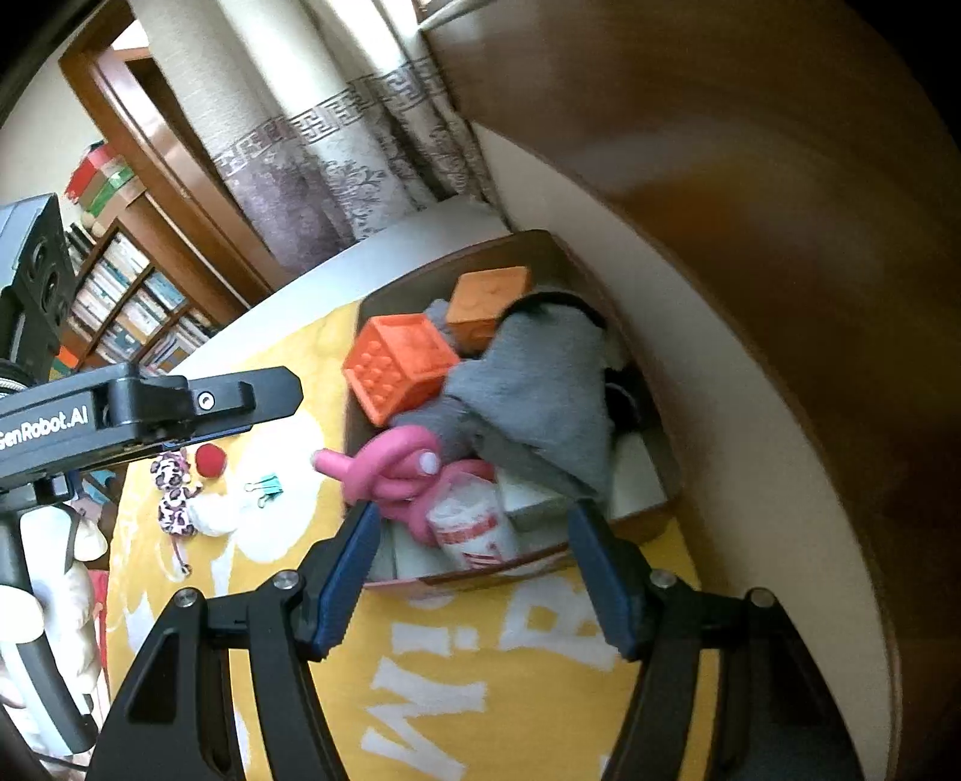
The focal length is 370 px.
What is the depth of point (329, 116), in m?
0.316
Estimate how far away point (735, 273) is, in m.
0.075
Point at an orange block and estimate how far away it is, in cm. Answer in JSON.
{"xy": [398, 361], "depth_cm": 21.3}
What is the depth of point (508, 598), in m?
0.192
